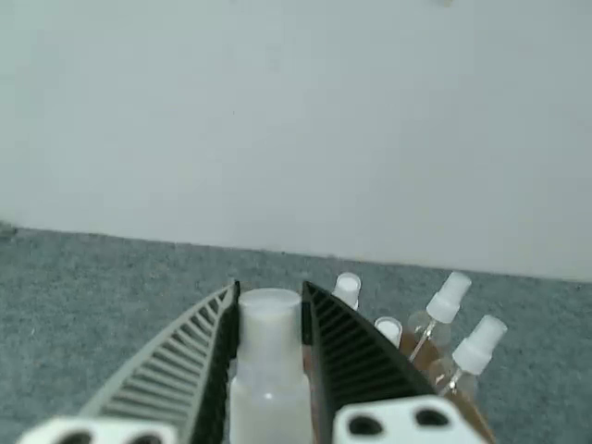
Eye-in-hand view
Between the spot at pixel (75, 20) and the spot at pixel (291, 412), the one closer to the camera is the spot at pixel (291, 412).
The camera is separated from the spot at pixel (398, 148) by 58.5 cm.
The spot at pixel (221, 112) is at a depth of 54.5 cm.
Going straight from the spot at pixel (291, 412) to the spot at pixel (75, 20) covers 52.7 cm.
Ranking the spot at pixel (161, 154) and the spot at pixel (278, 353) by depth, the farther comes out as the spot at pixel (161, 154).
